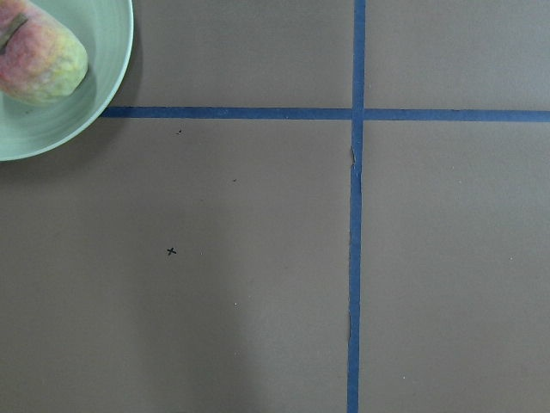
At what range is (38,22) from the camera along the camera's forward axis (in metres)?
0.280

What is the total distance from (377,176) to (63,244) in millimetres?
291

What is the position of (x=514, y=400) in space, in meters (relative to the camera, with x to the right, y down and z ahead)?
(0.223, 0.183, 0.370)

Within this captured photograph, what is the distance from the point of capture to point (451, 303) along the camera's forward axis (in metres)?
0.365

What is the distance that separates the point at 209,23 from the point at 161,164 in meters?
0.133

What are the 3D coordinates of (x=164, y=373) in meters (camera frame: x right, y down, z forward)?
(-0.102, 0.154, 0.364)

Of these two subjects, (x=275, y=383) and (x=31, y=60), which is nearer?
(x=31, y=60)

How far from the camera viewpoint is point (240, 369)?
36.5 cm

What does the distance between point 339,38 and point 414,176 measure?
0.464ft

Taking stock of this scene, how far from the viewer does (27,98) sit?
299 mm

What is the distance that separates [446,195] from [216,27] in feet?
0.840

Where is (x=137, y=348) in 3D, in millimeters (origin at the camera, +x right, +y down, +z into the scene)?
(-126, 130, 363)

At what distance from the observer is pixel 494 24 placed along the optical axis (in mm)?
357

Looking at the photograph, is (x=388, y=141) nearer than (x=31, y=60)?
No

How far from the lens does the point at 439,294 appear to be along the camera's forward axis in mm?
365

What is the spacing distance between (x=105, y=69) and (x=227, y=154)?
0.124 m

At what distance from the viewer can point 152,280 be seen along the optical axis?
1.183ft

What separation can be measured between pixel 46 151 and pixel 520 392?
0.487m

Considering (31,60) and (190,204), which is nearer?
(31,60)

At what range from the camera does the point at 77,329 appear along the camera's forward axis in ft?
1.184

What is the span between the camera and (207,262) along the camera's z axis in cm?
36.1
